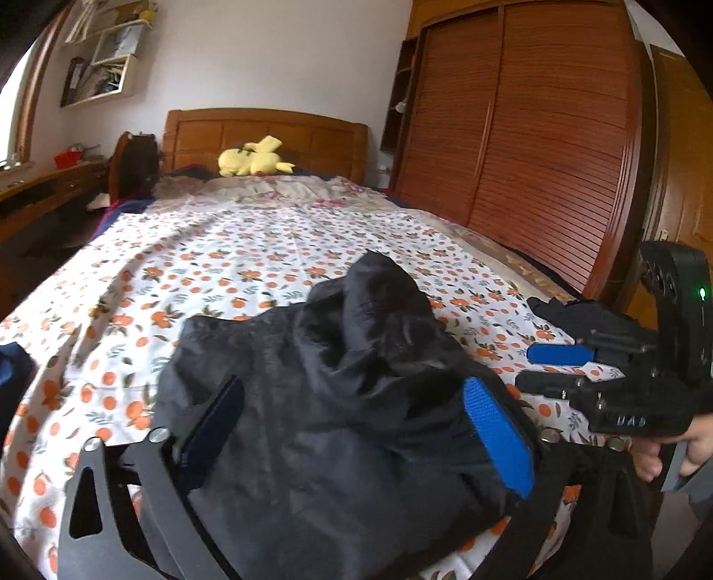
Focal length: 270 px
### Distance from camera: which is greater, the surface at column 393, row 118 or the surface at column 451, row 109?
surface at column 393, row 118

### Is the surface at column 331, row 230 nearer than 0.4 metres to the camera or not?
no

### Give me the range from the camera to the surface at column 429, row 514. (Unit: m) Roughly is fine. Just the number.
0.14

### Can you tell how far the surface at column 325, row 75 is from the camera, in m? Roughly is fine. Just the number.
1.54

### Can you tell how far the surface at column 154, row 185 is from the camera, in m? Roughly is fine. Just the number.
1.09

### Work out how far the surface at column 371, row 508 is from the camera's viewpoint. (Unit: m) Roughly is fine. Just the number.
0.14

